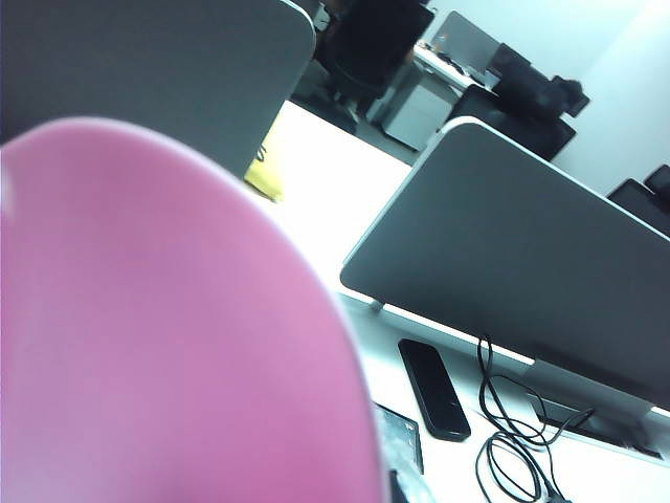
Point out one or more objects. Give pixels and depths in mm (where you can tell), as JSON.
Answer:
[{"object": "watering can", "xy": [157, 334]}, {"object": "black phone", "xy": [431, 390], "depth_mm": 708}]

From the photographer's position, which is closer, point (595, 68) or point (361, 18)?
point (361, 18)

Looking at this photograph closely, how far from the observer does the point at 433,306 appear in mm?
799

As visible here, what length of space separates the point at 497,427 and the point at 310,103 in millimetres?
2595

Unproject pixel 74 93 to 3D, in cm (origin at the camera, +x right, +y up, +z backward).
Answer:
(-29.9, 17.5, -53.7)

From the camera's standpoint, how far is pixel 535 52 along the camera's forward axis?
3800mm

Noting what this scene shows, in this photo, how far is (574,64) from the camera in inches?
145.84

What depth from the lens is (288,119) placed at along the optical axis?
3.955 feet

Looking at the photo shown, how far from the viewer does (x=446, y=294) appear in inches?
30.94

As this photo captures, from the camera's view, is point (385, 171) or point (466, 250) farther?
point (385, 171)

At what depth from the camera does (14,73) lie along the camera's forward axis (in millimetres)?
517

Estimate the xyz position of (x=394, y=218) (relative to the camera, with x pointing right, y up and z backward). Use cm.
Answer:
(7.6, 4.5, -68.2)

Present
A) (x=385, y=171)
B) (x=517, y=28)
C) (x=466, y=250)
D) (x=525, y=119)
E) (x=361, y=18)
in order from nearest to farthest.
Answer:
(x=466, y=250), (x=385, y=171), (x=525, y=119), (x=361, y=18), (x=517, y=28)

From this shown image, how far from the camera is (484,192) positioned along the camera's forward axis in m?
0.671

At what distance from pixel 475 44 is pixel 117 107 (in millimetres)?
3953

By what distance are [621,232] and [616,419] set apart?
18.88 inches

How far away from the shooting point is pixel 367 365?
694mm

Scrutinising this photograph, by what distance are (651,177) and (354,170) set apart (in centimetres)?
212.4
